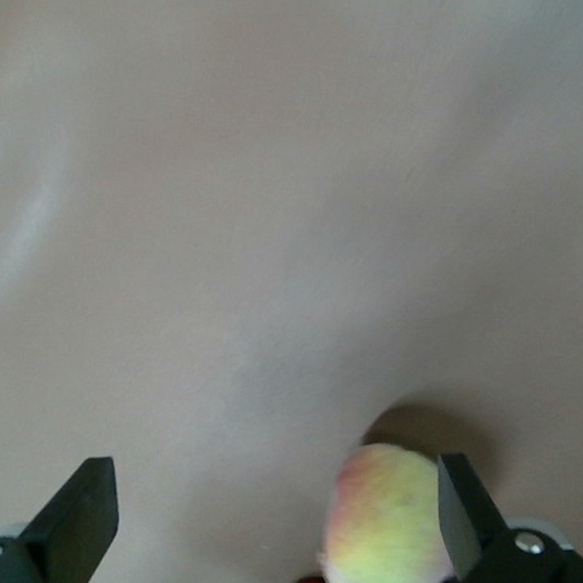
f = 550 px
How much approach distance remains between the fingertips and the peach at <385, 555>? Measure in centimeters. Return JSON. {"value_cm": 9.0}
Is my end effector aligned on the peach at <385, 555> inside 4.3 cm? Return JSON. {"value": false}
